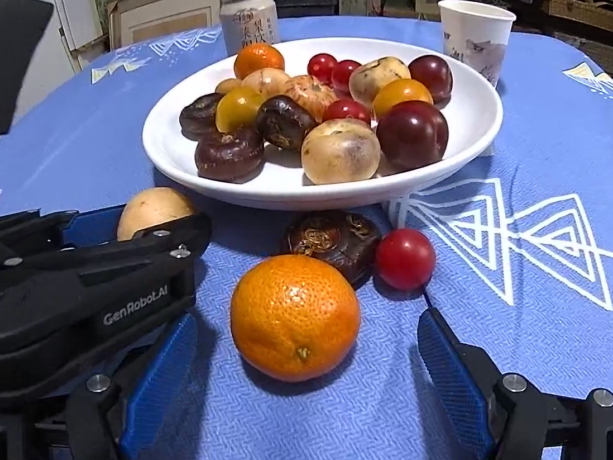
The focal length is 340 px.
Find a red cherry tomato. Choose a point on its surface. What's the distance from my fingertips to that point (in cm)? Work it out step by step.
Where the fingertips would meet: pixel (311, 317), depth ≈ 12.9 cm
Red cherry tomato: pixel (407, 259), depth ≈ 14.1 cm
Forward = object depth - fingertip depth = 14.1 - 12.9 = 1.2 cm
Right of the fingertips ≈ 4.1 cm
Down from the fingertips ≈ -2.1 cm
Distance = √(forward² + right² + down²) = √(1.2² + 4.1² + (-2.1)²) = 4.8 cm
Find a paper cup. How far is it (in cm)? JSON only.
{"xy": [475, 29], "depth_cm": 23.1}
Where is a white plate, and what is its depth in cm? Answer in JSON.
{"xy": [472, 114], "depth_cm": 21.4}
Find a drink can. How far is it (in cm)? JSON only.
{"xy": [249, 16], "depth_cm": 31.5}
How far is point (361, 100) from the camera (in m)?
0.23
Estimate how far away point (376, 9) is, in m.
1.12
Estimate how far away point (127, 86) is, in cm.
39.8
